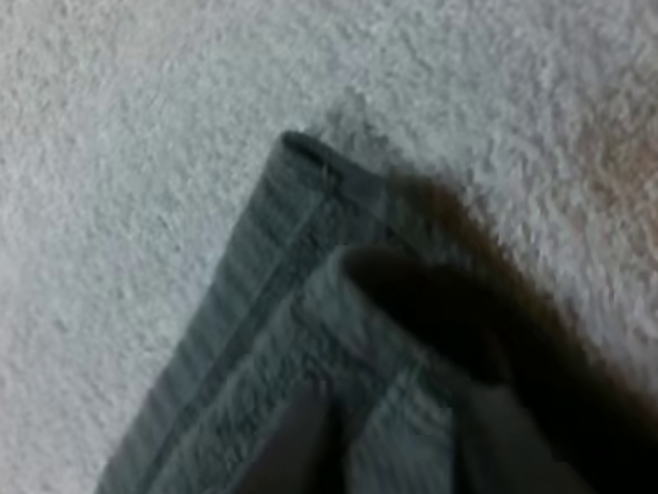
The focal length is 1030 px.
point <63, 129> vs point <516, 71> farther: point <63, 129>
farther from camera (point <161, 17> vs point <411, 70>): point <161, 17>
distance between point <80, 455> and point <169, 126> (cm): 10
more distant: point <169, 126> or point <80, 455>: point <80, 455>
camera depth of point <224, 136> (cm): 23
